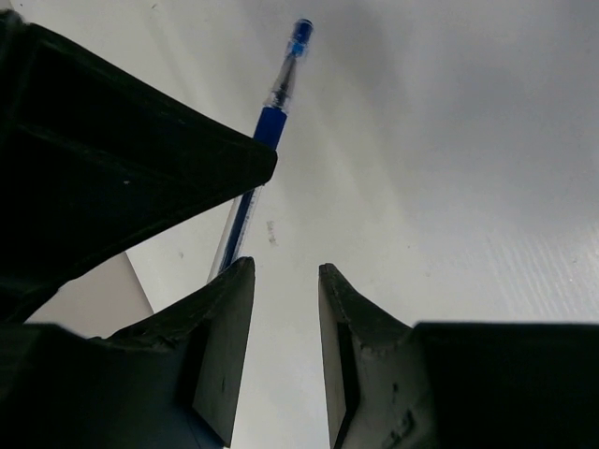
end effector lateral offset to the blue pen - 0.5 centimeters left
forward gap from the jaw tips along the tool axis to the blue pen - 4.1 centimeters
